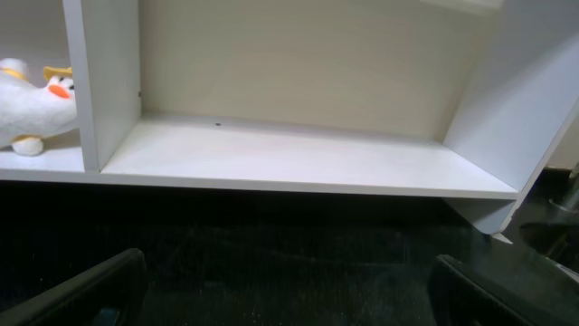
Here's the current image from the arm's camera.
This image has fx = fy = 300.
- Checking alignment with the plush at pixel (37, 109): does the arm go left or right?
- Left!
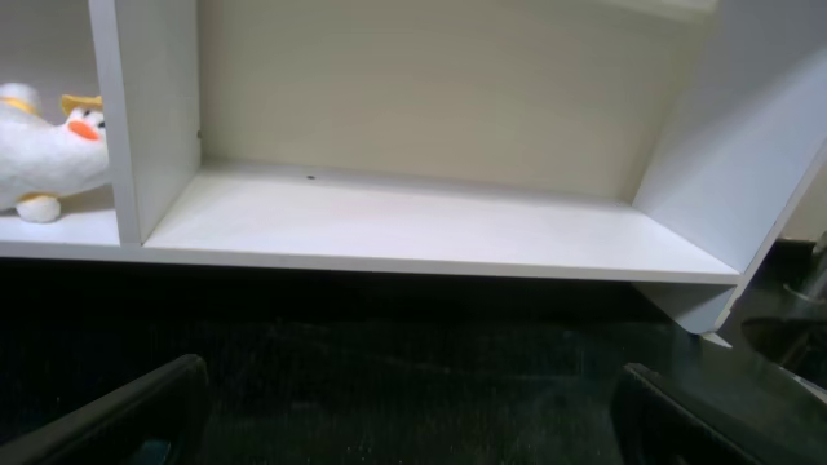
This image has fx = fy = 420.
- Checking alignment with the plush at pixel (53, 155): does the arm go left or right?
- Left!
